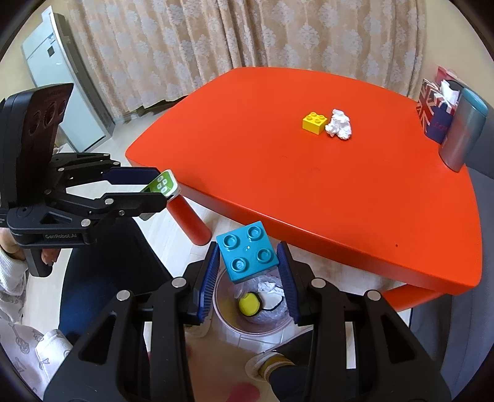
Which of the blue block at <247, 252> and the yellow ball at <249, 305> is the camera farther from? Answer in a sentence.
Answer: That's the yellow ball.
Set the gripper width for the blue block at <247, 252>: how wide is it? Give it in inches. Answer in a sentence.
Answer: That'd be about 1.2in.
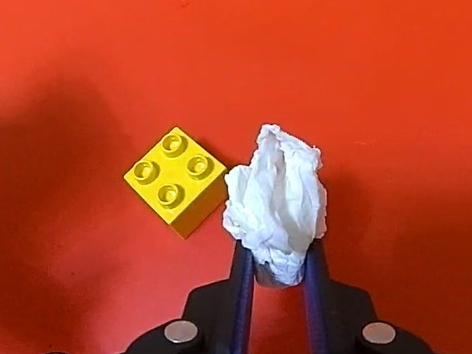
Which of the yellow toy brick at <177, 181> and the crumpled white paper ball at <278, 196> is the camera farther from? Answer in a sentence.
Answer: That's the yellow toy brick.
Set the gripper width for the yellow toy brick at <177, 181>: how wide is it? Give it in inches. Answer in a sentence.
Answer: That'd be about 1.4in.
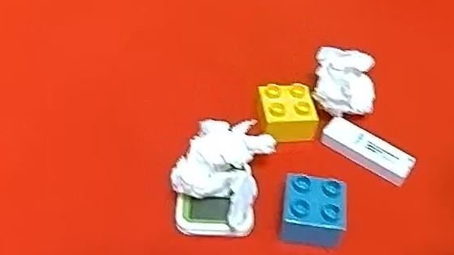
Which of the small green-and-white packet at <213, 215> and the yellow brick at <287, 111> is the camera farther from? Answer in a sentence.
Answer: That's the yellow brick.
